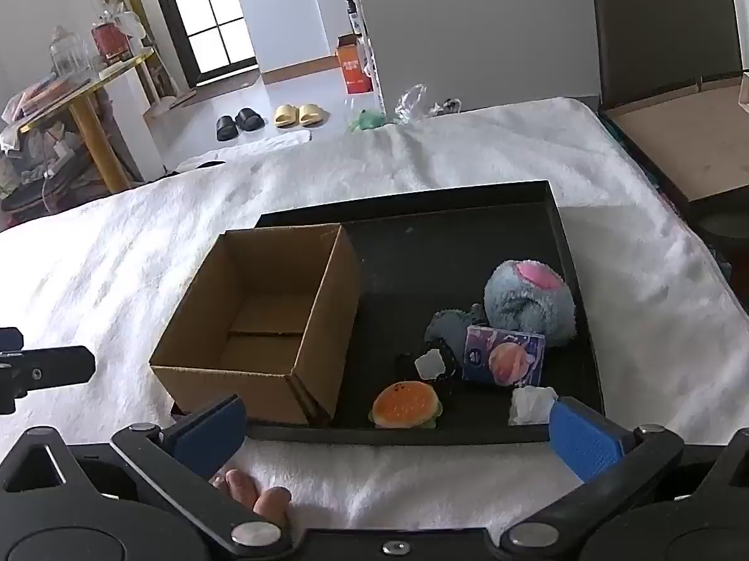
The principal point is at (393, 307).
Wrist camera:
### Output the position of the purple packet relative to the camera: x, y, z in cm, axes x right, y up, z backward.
[9.3, -6.3, -40.5]

